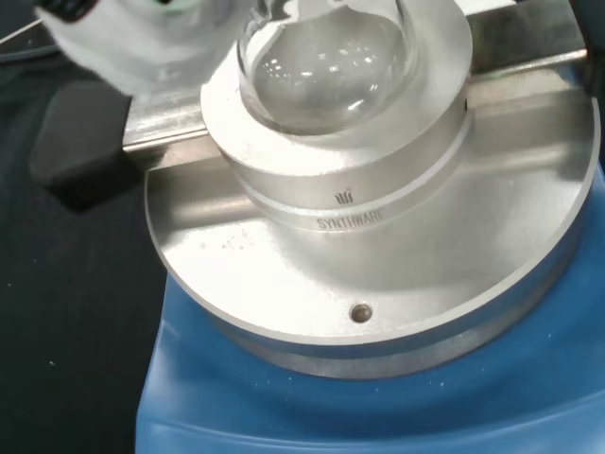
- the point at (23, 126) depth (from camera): 38.8cm.
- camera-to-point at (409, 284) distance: 15.2cm.
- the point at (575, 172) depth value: 15.6cm.
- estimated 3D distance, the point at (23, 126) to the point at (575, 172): 35.2cm.
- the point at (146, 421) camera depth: 18.5cm.
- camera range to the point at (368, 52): 14.9cm.
